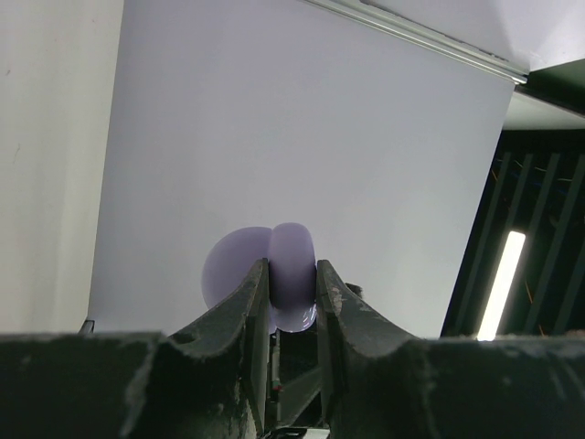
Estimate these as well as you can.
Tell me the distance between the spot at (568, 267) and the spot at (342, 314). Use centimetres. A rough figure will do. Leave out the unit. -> 236
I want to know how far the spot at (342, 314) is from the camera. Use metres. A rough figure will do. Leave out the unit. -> 0.09
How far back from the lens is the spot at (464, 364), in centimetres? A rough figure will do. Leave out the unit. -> 3
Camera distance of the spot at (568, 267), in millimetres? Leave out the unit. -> 1928
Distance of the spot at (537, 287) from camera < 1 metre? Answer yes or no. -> no
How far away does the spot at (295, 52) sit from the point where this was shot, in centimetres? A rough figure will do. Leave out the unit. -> 73
